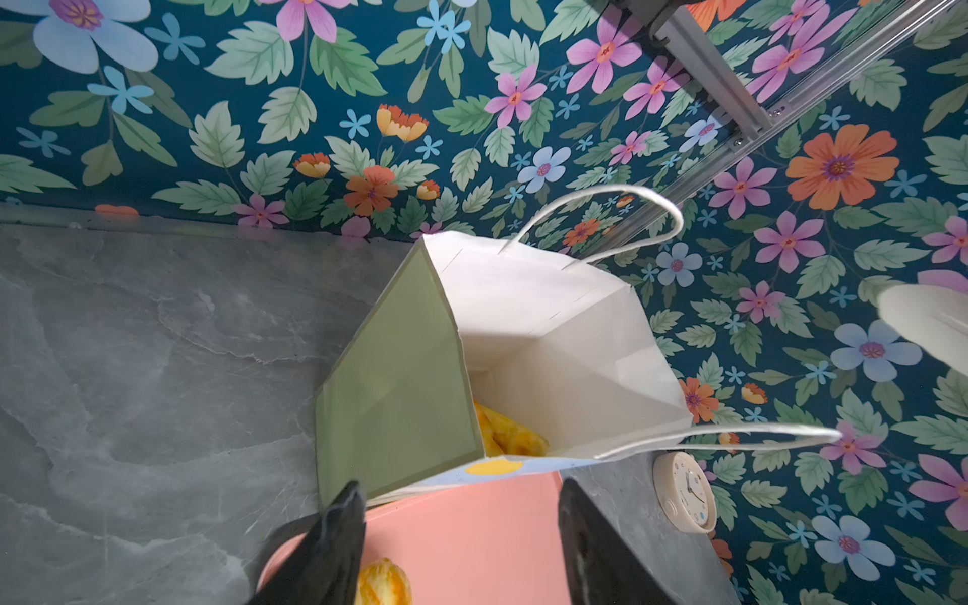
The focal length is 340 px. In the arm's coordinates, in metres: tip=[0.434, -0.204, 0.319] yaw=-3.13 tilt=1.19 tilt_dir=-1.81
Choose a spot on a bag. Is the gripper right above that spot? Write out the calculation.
Bag: pixel (499, 322)
Spot straight below the gripper: (276, 559)
Error right in the image ≈ 0.117 m
Error up in the image ≈ 0.170 m
Image right, in the arm's axes = (cos(yaw), sin(yaw)) = (cos(-3.13), sin(-3.13)) = (-1.000, -0.012)
Image up, in the arm's axes = (-sin(yaw), cos(yaw)) = (0.012, -1.000)
Move = error right × image right + error up × image up = 0.117 × (-1.000, -0.012) + 0.170 × (0.012, -1.000) = (-0.115, -0.171) m
New position = tip + move = (0.434, -0.204) + (-0.115, -0.171) = (0.319, -0.375) m
Distance to move = √((-0.115)² + (-0.171)²) = 0.206 m
Lined up (within 0.02 m)? 0.206 ≥ 0.02, so no
